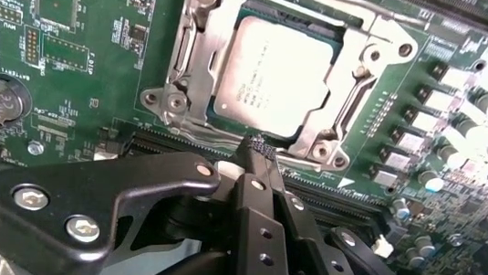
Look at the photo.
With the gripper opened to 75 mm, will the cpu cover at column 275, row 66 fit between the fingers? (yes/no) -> Yes.
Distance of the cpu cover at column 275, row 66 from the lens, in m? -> 0.144 m.
